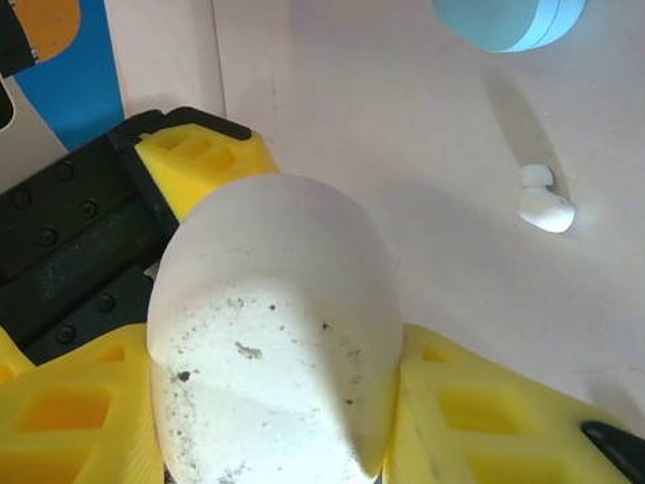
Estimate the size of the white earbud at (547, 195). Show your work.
Actual size ≈ 2.5 cm
Edges: (547, 166), (547, 231)
Size in the image = 231 - 166 = 65 px
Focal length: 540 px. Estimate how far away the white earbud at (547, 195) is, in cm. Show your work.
Depth = focal length * actual size / size in the image = 540 * 2.5 / 65 = 20.8 cm
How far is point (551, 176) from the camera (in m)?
0.207
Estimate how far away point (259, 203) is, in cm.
7.7
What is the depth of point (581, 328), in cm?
20.9
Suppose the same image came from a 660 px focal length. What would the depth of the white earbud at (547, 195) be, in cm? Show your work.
Depth = focal length * actual size / size in the image = 660 * 2.5 / 65 = 25.4 cm
